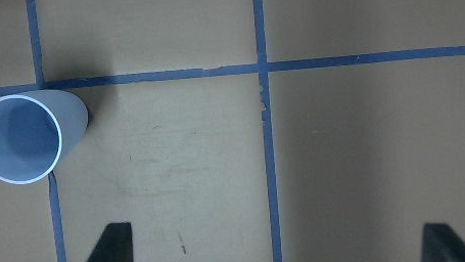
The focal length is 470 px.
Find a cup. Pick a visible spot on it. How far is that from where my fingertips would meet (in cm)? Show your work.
Where the fingertips would meet: pixel (273, 234), depth: about 16.0 cm
Cup: pixel (26, 131), depth: about 49.2 cm
Forward = object depth - fingertip depth = 49.2 - 16.0 = 33.2 cm
Right of the fingertips: about -23.3 cm
Down from the fingertips: about 1.4 cm
Total distance = sqrt(forward^2 + right^2 + down^2) = sqrt(33.2^2 + (-23.3)^2 + 1.4^2) = 40.6 cm
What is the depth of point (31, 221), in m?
0.53
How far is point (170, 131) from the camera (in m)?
0.51
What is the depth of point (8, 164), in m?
0.44
